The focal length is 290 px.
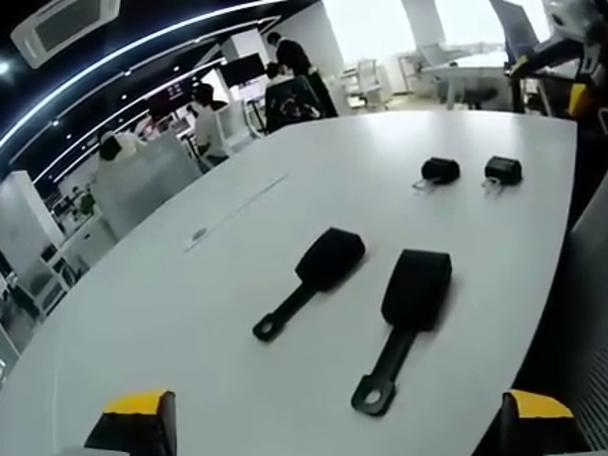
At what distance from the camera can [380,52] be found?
3801mm

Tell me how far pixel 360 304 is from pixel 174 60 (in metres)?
6.67

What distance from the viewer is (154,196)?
1112 mm

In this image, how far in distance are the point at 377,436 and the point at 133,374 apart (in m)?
0.33

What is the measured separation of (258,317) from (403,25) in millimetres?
4503

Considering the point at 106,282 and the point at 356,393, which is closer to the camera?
the point at 356,393

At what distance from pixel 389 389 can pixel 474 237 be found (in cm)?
19.2

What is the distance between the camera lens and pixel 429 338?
0.21m

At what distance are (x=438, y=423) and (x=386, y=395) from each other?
0.154 ft

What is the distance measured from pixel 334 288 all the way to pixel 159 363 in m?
0.25

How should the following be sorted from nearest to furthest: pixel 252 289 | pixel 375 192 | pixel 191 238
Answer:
pixel 252 289, pixel 375 192, pixel 191 238

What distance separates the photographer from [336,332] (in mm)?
258

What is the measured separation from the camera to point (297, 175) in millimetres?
621

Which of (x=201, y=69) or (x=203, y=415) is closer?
(x=203, y=415)

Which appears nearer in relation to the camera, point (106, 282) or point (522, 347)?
point (522, 347)

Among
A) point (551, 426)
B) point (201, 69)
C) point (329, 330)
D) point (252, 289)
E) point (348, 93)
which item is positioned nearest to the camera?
point (551, 426)

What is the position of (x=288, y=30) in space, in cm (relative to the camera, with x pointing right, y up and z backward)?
(-41.4, 381.1, -464.5)

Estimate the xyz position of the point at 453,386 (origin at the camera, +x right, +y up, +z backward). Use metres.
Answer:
(0.108, -0.116, -0.168)

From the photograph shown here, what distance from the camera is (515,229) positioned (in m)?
0.26

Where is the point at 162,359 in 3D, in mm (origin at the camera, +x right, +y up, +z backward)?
(-190, -165, -317)

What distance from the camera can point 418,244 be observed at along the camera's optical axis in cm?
30.7

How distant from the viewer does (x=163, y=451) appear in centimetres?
6.1

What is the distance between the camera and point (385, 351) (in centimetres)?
21.5
